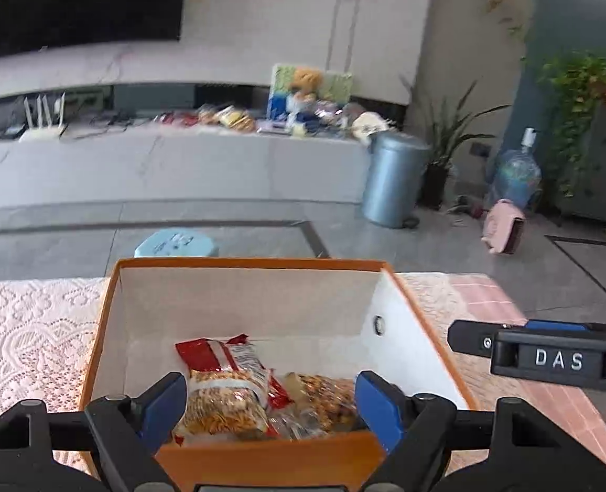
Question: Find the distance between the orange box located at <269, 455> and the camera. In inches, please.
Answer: Close to 8.8 in.

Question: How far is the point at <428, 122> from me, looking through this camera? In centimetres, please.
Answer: The camera is 207.5 cm from the point at <428, 122>.

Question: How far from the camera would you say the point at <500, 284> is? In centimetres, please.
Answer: The point at <500, 284> sits about 152.3 cm away.

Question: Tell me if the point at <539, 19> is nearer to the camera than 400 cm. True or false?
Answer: true

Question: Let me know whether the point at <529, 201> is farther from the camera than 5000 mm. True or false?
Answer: false

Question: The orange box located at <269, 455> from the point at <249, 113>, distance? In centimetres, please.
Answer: Estimated: 178.2 cm.

